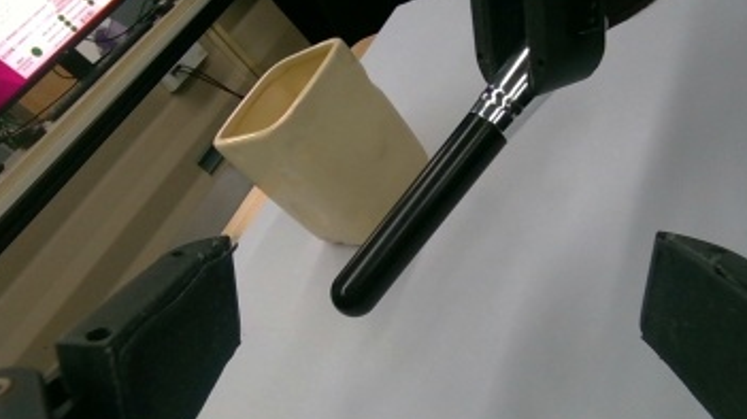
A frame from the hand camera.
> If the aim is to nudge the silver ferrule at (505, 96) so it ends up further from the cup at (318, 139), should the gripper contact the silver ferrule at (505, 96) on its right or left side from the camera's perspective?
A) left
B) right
A
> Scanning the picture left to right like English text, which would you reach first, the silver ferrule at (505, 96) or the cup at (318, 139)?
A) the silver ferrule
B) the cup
B
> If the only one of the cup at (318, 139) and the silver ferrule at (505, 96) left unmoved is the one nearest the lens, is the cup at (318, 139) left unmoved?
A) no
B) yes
A
